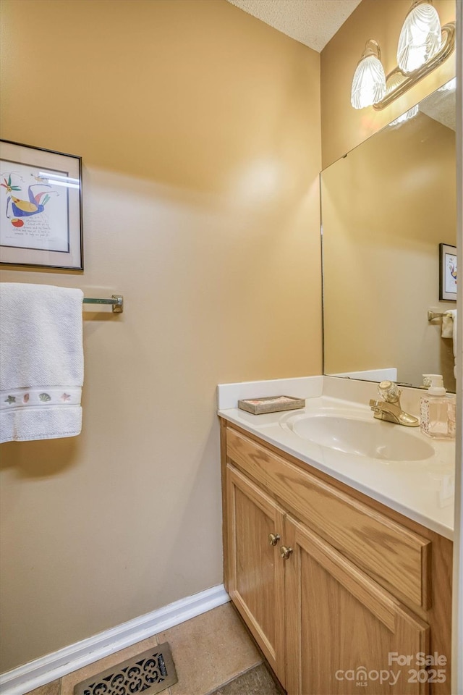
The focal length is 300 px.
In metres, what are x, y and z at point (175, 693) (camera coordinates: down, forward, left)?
(1.08, 0.94, 0.18)

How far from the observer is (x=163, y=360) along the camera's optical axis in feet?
3.74

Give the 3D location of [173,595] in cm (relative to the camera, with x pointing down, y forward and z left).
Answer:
(97, 118, 23)

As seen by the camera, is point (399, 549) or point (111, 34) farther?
point (111, 34)

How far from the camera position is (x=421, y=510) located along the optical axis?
498 millimetres

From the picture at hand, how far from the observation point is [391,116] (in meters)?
1.13

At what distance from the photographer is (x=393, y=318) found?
3.80 ft

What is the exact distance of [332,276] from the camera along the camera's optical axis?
144 cm

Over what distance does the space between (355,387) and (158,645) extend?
48.4 inches

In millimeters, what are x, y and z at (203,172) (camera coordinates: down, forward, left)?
(-697, 1200, 111)

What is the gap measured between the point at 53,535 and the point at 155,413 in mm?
496

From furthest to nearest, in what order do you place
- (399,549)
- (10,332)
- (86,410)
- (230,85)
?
(230,85), (86,410), (10,332), (399,549)

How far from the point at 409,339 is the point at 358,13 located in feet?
4.42

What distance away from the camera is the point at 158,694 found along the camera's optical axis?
932 mm

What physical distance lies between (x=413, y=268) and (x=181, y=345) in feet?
2.95

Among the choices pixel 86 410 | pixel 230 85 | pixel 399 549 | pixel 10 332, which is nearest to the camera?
pixel 399 549

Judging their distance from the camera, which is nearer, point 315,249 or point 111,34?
point 111,34

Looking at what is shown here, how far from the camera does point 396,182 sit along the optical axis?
1.12m

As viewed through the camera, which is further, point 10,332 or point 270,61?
point 270,61

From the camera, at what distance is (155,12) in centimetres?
110

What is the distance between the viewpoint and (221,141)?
1232 millimetres

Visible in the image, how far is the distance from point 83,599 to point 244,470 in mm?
703

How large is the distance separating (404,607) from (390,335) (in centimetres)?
88
